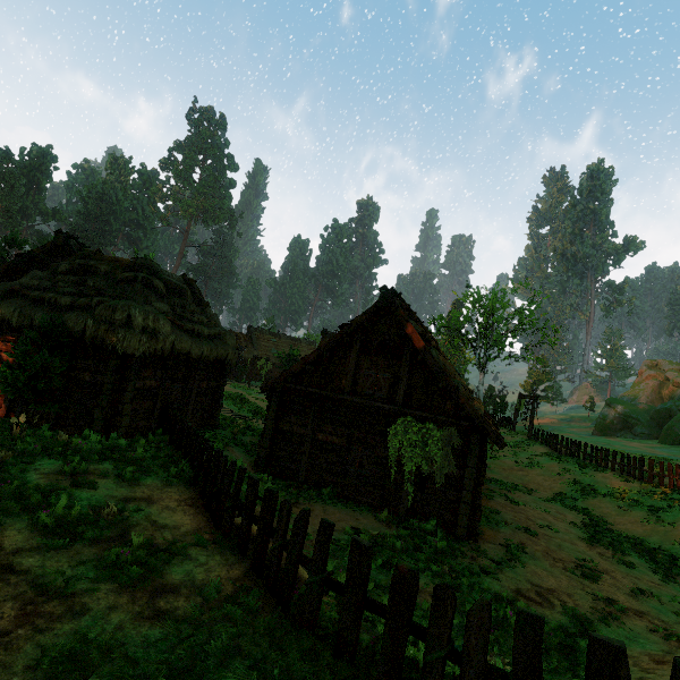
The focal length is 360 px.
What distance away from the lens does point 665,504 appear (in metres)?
16.3

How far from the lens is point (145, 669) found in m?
3.53

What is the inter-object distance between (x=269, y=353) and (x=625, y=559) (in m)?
48.0

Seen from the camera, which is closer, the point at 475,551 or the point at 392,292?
the point at 475,551

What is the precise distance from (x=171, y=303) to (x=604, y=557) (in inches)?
704

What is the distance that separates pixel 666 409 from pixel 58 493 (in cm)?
5682

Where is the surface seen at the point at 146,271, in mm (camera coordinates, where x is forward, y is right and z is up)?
(13367, -7070, 2510)

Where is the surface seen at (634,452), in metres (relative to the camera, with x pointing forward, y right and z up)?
(31.22, 25.57, -9.80)

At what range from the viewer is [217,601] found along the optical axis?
4735mm

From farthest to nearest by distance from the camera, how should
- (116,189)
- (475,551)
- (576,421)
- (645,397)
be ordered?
(116,189)
(576,421)
(645,397)
(475,551)

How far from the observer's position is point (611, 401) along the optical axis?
46820mm

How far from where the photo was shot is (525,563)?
34.8ft

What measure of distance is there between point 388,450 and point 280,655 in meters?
9.33

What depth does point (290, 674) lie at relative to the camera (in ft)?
12.5

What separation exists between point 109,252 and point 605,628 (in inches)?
3580

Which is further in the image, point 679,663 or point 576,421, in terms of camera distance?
point 576,421

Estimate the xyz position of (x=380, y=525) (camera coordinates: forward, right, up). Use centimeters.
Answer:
(1149, 128, -587)

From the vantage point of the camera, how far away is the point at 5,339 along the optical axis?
41.6 ft

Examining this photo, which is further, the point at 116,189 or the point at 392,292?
the point at 116,189

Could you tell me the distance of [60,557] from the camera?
16.5 feet

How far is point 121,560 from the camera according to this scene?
5.00m

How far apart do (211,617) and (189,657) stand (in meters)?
0.59

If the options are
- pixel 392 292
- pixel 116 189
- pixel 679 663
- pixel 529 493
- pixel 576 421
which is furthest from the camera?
pixel 116 189
